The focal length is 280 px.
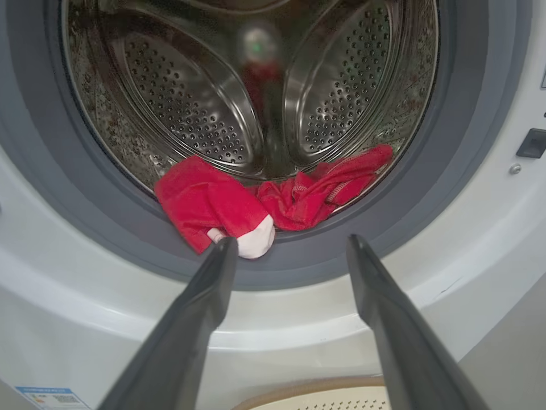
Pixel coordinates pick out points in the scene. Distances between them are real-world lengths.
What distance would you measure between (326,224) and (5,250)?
0.287m

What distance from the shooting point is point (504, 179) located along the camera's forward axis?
0.210 metres

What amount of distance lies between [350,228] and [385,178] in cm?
6.3

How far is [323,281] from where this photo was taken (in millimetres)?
280

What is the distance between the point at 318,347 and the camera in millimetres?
321

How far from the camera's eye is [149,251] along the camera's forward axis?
242mm

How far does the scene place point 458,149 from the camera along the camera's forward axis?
0.626ft

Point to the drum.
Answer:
[199,114]

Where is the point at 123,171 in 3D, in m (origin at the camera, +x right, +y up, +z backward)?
(-0.144, 0.032, -0.270)

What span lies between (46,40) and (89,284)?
0.200 meters

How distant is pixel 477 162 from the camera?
7.81 inches

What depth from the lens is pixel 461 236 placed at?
0.815 feet

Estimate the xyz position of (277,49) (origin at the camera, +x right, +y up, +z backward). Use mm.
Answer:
(7, 244, -424)

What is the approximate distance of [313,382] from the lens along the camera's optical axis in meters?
0.368

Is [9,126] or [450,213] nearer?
[9,126]

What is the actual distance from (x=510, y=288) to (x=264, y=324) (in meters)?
0.270

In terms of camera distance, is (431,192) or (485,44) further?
(431,192)
